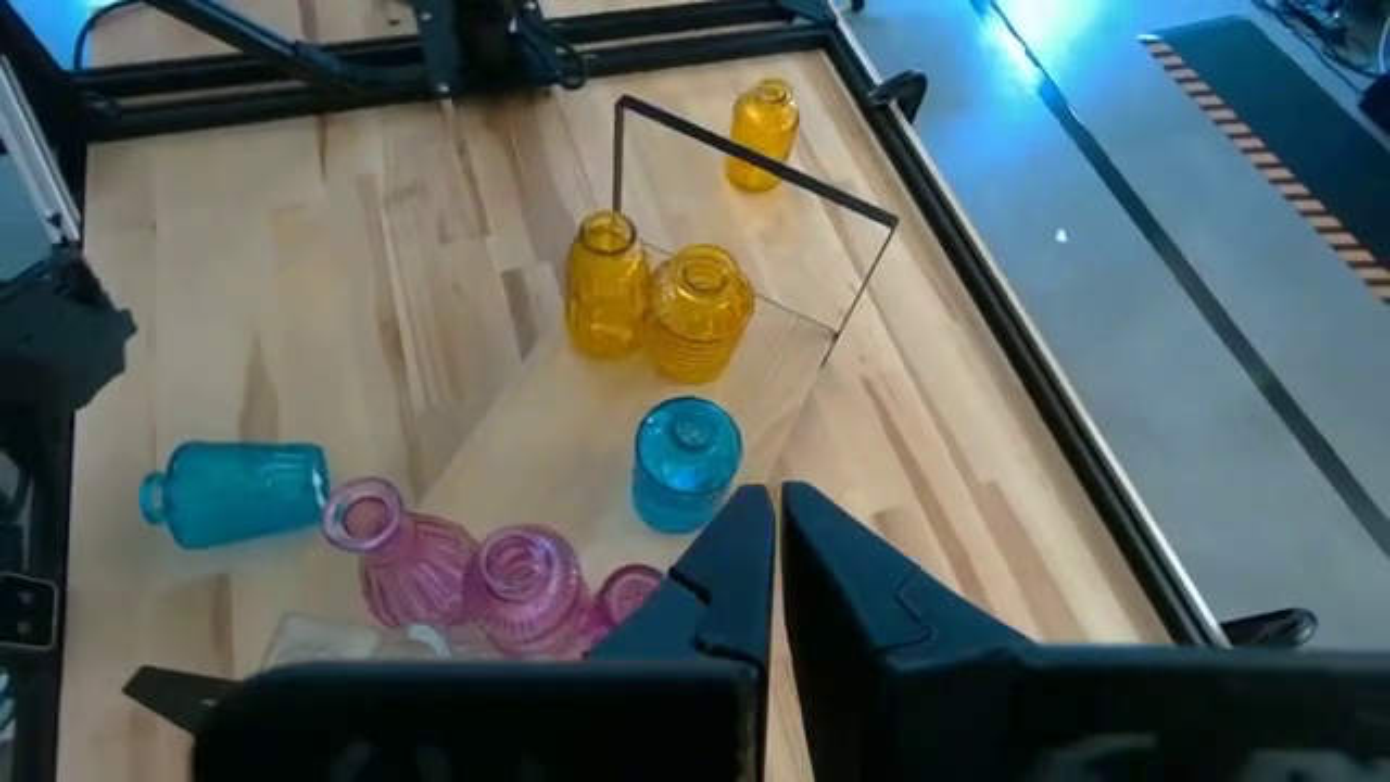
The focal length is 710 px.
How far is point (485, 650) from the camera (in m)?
0.356
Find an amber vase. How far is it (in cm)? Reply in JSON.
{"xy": [702, 292], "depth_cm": 45.0}
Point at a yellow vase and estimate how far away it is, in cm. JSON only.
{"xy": [604, 272], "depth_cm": 45.2}
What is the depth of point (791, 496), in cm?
10.0
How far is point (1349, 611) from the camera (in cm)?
147.8
